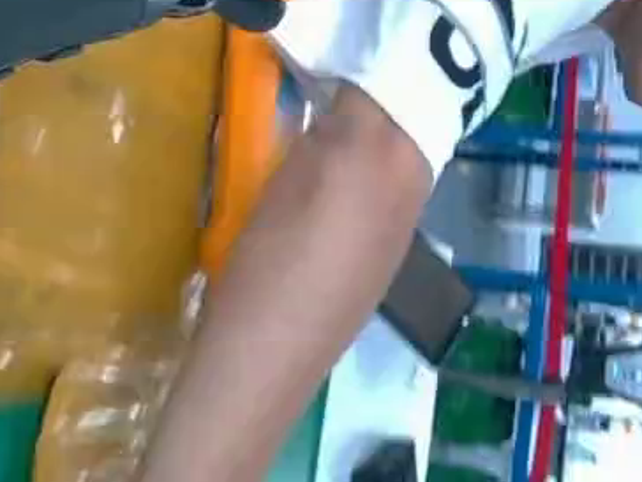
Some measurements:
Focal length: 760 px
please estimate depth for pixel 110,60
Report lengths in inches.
Approx. 18.6 in.
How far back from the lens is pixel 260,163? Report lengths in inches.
Approx. 22.4 in.
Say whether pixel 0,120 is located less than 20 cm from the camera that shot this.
Nope.
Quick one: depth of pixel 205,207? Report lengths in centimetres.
Approx. 58.6 cm.
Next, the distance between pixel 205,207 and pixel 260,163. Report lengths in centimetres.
Approx. 5.6 cm.
